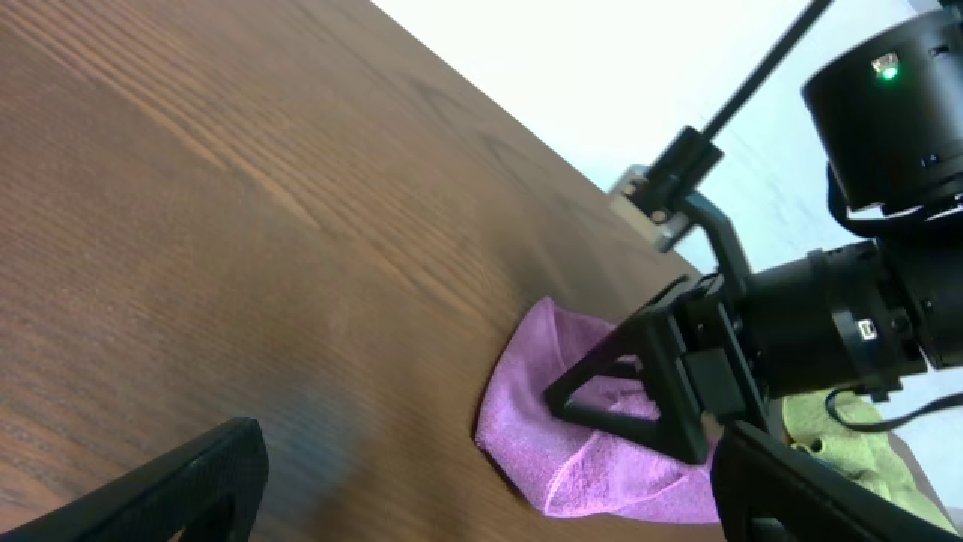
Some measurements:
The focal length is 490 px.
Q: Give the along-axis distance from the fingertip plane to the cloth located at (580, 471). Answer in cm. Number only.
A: 11.4
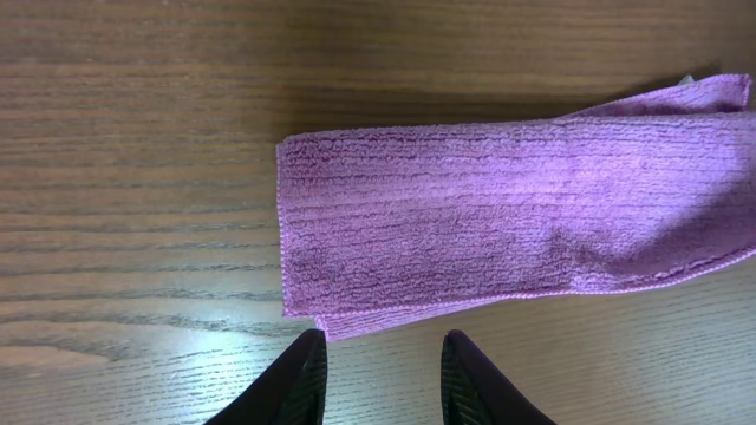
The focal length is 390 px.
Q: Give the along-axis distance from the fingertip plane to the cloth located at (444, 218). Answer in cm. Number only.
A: 10.9
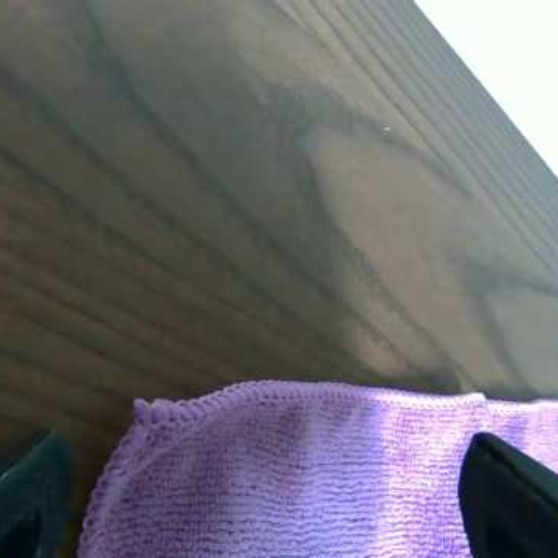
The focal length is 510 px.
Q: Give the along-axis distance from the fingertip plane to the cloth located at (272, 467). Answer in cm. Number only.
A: 2.1
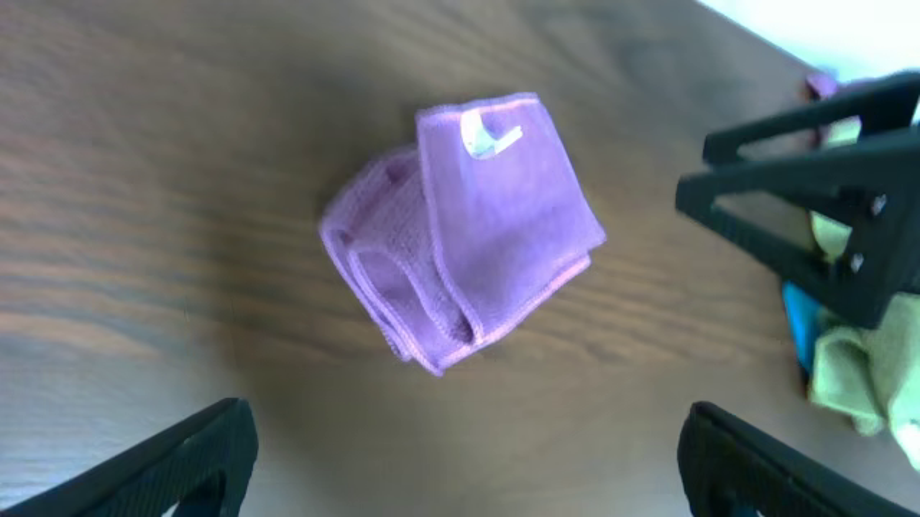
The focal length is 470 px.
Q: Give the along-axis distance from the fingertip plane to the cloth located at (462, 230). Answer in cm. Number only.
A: 14.4
